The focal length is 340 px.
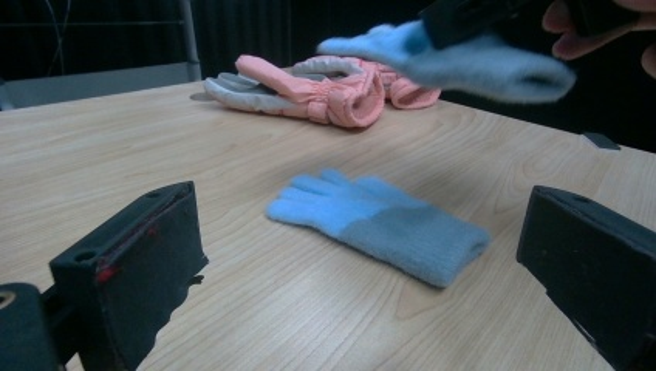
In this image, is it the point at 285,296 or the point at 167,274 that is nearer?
the point at 167,274

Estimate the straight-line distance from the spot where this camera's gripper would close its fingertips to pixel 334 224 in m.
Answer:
0.09

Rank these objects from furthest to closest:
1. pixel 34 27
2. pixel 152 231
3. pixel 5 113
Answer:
pixel 34 27 > pixel 5 113 > pixel 152 231

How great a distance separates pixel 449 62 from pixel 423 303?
0.12 m

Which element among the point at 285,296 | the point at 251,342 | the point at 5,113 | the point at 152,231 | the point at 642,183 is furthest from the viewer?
the point at 5,113

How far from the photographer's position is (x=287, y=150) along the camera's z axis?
12.46 inches

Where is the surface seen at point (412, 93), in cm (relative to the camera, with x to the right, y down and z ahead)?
(10.9, -12.0, 43.4)

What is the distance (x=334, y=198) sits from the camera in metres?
0.23

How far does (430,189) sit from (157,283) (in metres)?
0.23

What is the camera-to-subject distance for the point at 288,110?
38.1cm

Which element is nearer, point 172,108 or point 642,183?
point 642,183

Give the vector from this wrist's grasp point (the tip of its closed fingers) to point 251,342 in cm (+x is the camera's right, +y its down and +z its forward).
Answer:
(-4.3, 6.0, 3.1)

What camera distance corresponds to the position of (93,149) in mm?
303

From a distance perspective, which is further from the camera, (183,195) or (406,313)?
(406,313)

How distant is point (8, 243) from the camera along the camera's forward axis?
19.1cm

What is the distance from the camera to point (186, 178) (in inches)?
10.41

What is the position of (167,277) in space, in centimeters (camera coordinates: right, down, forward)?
(-3.6, 2.0, 7.5)

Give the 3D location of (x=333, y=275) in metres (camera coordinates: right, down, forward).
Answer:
(0.003, 0.048, 0.181)

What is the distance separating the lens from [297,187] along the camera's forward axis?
0.816 ft

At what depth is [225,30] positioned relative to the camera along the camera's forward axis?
0.99m

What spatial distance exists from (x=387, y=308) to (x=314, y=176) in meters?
0.14

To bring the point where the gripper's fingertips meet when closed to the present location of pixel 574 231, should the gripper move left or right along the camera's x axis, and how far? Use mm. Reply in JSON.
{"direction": "right", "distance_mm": 46}

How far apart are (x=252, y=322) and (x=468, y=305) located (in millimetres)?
105

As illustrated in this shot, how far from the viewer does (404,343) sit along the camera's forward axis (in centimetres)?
14.7

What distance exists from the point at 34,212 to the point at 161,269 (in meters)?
0.21

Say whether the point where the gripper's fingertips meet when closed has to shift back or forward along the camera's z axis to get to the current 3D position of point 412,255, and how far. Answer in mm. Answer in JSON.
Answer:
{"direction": "forward", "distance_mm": 65}

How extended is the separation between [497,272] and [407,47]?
0.14 m
